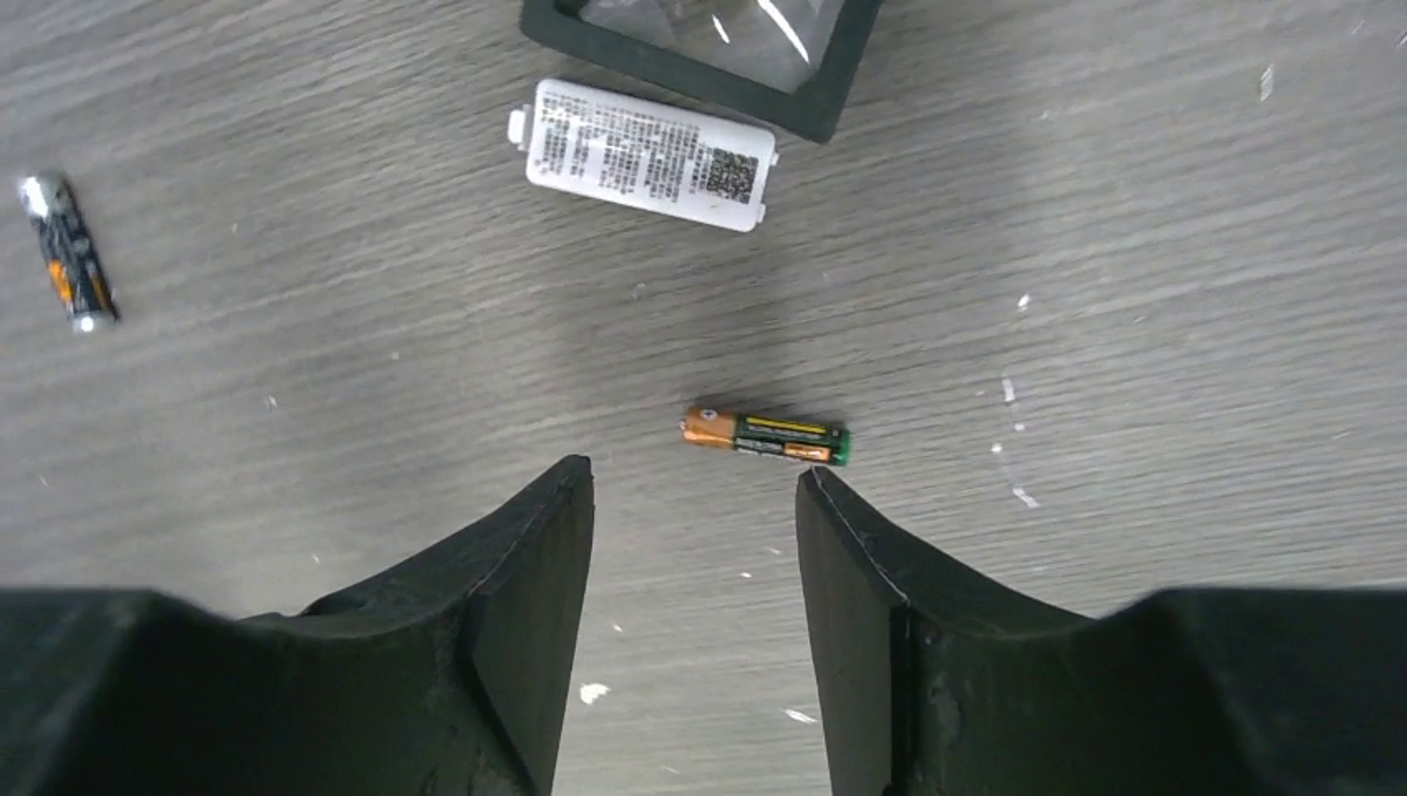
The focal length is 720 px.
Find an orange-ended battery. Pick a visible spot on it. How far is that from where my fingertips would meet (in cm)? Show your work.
Where the fingertips would meet: pixel (692, 481), depth: about 14.9 cm
Orange-ended battery: pixel (765, 435), depth: about 18.1 cm
Ahead = object depth - fingertip depth = 18.1 - 14.9 = 3.2 cm
Right of the fingertips: about 1.8 cm
Down from the fingertips: about -0.8 cm
Total distance = sqrt(ahead^2 + right^2 + down^2) = sqrt(3.2^2 + 1.8^2 + (-0.8)^2) = 3.8 cm
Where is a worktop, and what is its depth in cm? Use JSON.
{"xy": [1079, 199], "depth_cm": 16.1}
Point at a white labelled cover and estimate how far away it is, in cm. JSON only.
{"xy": [644, 153], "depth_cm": 16.8}
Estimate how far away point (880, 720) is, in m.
0.079
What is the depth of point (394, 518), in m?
0.218
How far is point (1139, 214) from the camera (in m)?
0.160
